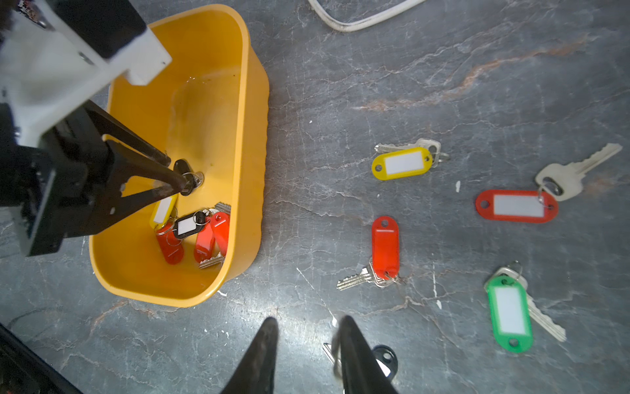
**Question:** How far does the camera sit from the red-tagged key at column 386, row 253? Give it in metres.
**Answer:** Maybe 0.188 metres.

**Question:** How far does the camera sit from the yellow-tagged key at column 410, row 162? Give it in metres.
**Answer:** Maybe 0.191 metres.

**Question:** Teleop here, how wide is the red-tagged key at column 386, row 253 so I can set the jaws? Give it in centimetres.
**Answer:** It's about 2.2 centimetres across.

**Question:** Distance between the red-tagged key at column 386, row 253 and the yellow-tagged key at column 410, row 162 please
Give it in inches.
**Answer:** I'd say 3.0 inches.

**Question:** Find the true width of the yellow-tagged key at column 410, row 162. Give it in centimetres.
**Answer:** Around 2.2 centimetres across.

